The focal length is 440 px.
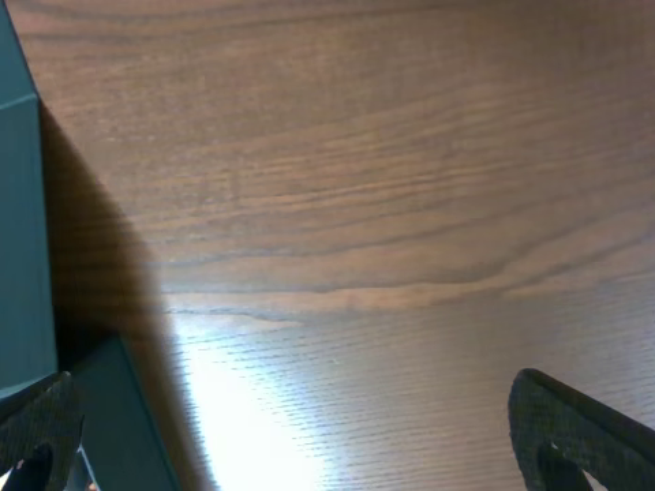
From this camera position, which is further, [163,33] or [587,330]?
[587,330]

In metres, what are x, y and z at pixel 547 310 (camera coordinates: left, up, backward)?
(-0.149, -0.044, -0.315)

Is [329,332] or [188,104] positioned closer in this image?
[188,104]

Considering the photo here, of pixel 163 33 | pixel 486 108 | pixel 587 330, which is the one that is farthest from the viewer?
pixel 587 330

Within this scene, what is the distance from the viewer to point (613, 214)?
30.9 cm

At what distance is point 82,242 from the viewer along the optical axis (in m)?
0.286

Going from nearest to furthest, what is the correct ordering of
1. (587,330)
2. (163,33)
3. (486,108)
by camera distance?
(163,33) → (486,108) → (587,330)

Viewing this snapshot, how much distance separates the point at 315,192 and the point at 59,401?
22.4cm

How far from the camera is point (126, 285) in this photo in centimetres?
29.2

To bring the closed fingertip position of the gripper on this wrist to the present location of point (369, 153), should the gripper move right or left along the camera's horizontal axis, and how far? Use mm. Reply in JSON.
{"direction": "right", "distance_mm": 35}

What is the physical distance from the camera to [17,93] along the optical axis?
26.9cm

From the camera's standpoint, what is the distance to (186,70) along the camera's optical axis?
0.906ft

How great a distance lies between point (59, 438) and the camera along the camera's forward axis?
8.3 cm

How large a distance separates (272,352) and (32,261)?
16.0 cm

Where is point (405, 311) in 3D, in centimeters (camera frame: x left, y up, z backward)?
(-5.3, -4.5, -30.8)

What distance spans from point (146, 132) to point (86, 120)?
4.0 cm

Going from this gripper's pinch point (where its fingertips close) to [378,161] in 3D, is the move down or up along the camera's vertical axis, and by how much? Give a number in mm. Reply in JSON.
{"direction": "up", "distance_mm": 89}

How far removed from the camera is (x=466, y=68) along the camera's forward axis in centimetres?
28.9

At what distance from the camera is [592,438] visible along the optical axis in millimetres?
74

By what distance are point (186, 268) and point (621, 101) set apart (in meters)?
0.303

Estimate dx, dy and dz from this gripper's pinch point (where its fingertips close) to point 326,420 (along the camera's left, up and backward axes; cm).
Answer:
(-0.8, -9.0, -22.1)

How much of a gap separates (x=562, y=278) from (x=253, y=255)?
0.210 meters

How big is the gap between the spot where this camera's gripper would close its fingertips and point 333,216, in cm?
20.9

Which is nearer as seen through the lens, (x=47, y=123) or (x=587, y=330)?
(x=47, y=123)

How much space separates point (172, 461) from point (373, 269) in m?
0.201

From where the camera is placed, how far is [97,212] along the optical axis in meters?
0.284

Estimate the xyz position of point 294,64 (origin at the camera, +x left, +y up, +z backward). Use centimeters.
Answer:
(2.2, 11.5, -28.1)
